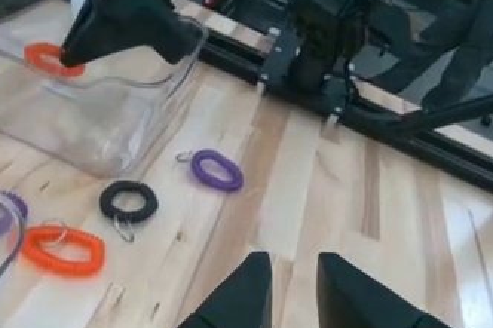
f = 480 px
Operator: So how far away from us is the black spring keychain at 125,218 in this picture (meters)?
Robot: 0.406 m
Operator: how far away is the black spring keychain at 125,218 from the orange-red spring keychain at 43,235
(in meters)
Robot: 0.066 m
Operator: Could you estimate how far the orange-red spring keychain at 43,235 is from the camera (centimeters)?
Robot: 36.8 cm
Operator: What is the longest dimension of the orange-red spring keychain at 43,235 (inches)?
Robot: 2.4 in
